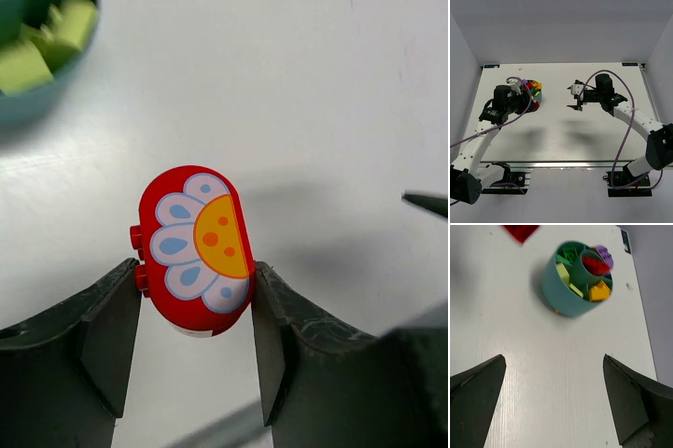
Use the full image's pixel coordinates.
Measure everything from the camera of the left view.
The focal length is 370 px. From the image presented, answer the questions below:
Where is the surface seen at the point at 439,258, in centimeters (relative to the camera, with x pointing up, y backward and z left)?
(-5.8, -61.4, -35.5)

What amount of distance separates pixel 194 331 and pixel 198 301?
1.2cm

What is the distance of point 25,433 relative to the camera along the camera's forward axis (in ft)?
0.195

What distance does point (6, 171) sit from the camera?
0.939 ft

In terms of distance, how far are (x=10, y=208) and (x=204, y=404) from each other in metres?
0.269

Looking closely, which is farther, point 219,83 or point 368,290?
point 368,290

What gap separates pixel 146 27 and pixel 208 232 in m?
0.296

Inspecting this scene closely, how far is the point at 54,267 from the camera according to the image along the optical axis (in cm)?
30.5

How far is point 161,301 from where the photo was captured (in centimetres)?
12.8

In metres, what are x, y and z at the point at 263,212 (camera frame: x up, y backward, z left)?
(0.013, -0.422, -0.045)

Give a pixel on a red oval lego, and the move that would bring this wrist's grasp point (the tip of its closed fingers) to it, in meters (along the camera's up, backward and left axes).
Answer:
(193, 250), offset (0.009, 0.016, 0.000)

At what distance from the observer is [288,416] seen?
79 millimetres

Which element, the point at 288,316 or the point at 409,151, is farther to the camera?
the point at 409,151

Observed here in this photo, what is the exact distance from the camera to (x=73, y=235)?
31.4 cm

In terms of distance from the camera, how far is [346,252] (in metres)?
0.494

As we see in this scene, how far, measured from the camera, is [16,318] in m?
0.289

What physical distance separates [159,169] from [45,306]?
0.527ft
